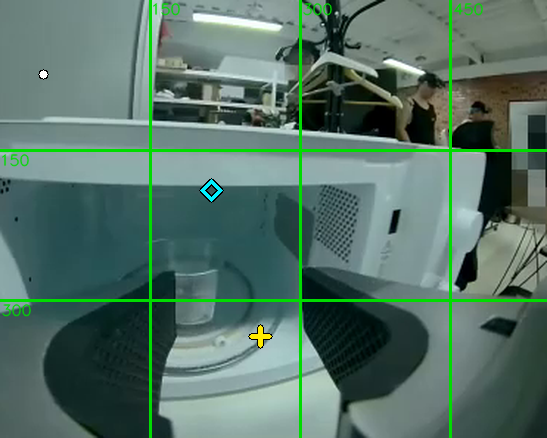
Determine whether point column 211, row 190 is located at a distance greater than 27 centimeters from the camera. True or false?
True
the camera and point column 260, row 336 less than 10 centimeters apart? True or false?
False
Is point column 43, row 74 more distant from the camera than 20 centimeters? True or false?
True
